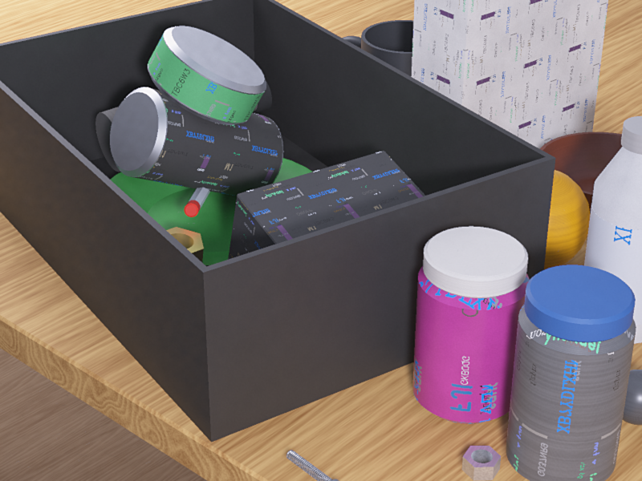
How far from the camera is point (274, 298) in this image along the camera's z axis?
2.536 ft

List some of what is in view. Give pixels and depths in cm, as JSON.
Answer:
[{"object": "bolt", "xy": [307, 466], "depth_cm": 76.6}, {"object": "jar", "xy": [468, 323], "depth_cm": 76.7}]

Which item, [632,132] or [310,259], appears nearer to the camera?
[310,259]

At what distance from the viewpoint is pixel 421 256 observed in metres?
0.83

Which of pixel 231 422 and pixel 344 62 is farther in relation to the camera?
pixel 344 62

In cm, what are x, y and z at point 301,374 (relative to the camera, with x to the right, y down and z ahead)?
(-1.2, 8.3, 81.3)

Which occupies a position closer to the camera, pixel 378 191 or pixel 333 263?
pixel 333 263

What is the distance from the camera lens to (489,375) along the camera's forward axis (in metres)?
0.79

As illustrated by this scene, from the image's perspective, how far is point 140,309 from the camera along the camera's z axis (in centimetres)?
83.5

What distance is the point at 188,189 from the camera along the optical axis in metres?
1.06

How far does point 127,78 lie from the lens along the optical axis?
1.09 metres

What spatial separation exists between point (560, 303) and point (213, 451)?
229 mm

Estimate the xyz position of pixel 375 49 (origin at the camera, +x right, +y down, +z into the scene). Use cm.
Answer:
(4.6, -15.9, 110.1)

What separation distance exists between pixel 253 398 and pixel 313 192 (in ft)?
0.53

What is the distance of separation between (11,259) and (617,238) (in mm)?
437

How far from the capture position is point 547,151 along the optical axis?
1.07 m

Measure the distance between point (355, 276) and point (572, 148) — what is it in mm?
357

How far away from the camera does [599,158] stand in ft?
3.58
